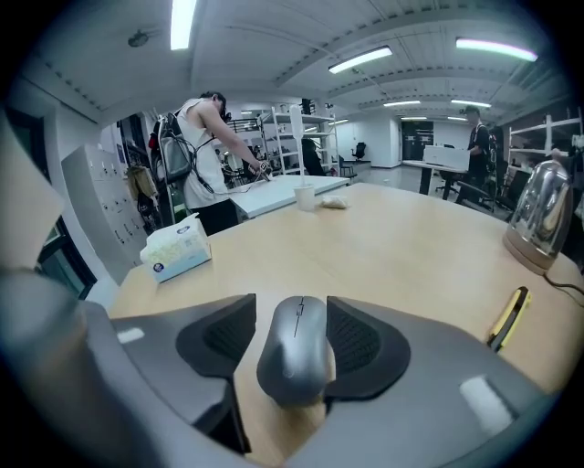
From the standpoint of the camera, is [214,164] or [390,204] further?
[214,164]

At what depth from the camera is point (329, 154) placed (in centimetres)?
373.2

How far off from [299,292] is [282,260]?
0.253 ft

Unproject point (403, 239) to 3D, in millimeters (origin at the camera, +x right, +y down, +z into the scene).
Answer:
(216, 22, 226)

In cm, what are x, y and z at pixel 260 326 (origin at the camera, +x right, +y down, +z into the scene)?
(-3.8, 11.5, 14.0)

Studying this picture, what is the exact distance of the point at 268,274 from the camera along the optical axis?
0.704 feet

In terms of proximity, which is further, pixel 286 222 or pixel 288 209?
pixel 288 209

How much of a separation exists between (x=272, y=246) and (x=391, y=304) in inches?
8.94

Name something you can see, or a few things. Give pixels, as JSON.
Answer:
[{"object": "grey computer mouse", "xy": [294, 353]}]

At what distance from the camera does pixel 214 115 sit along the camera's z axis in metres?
0.601

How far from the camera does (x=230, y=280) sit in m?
0.214

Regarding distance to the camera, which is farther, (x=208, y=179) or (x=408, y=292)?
(x=208, y=179)

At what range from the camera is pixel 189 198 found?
26.45 inches

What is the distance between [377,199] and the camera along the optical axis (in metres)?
0.416

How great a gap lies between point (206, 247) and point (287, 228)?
0.192m

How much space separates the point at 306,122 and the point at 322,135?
1.883ft

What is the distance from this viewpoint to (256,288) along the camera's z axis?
19.3 centimetres

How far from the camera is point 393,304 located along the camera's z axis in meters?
0.131
